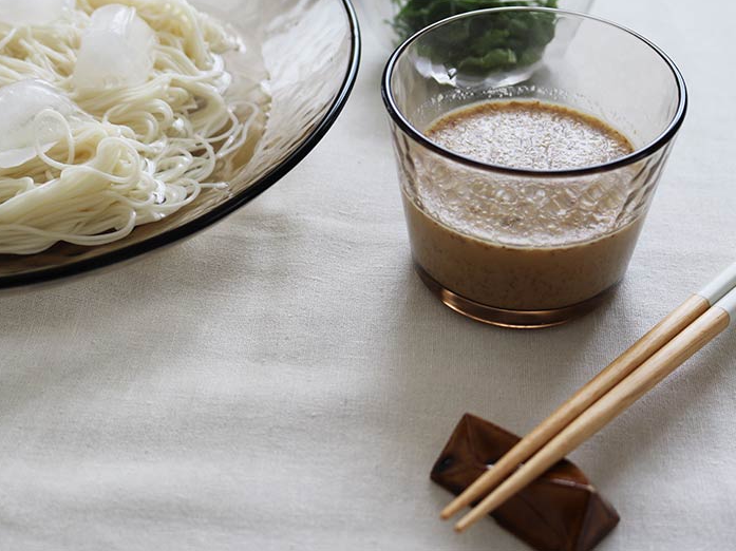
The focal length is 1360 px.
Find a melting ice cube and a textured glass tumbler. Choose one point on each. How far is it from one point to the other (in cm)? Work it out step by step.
Melting ice cube: pixel (16, 122), depth ≈ 44.8 cm
Textured glass tumbler: pixel (522, 208), depth ≈ 39.4 cm
Difference in the image plane ≈ 16.1 cm
Depth difference = 44.8 − 39.4 = 5.4 cm
Total distance = √(difference in the image plane² + depth difference²) = √(16.1² + 5.4²) = 17.0 cm
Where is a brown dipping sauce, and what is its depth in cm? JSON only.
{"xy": [520, 210], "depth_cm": 39.5}
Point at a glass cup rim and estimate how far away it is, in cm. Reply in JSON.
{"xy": [523, 171], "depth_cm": 37.3}
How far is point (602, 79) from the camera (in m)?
0.46
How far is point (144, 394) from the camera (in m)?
0.41
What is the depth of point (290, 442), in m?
0.39
